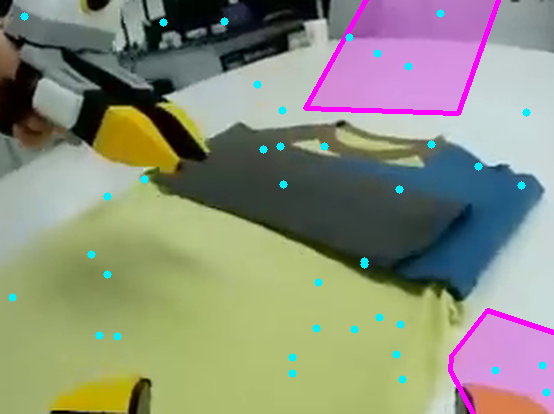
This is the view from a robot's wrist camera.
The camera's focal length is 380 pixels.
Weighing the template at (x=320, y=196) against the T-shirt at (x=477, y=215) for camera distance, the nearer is the T-shirt.
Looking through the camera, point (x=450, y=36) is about 233.4 centimeters away.
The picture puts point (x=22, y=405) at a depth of 16.8 centimeters.
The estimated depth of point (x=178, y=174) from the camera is 39.4 centimeters.
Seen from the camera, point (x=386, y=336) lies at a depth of 17.8 centimeters.
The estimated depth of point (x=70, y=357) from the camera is 20.1 centimeters.
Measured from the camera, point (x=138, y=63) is 284.3 centimeters away.
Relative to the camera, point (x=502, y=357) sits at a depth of 14.8 centimeters.
